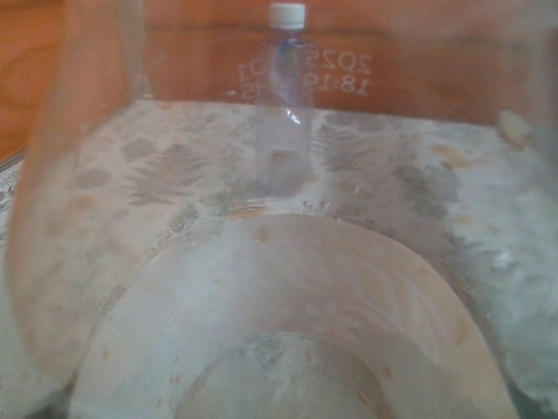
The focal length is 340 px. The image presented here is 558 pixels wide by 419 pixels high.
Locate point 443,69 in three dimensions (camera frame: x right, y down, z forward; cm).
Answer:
(28.7, -24.4, 59.1)

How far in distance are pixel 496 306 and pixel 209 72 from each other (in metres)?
0.60

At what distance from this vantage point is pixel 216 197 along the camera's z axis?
375 millimetres

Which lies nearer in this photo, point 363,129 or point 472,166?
point 472,166

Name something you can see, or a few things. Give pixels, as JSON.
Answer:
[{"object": "clear bottle", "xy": [286, 113]}]

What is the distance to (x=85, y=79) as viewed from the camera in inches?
22.12

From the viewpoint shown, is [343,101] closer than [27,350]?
No

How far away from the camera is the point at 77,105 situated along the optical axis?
54.1cm

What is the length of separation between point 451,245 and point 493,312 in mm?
75

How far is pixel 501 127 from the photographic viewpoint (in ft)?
1.87

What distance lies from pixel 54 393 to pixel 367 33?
0.63m

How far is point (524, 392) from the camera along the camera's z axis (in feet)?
0.68

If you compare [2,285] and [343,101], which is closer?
[2,285]

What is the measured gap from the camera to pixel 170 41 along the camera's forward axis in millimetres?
637

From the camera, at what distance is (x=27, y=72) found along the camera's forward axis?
1.594 feet

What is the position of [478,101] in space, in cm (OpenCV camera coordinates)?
(36.0, -19.4, 61.1)

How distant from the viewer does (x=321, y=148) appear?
0.48 m

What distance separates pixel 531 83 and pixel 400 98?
0.718 ft
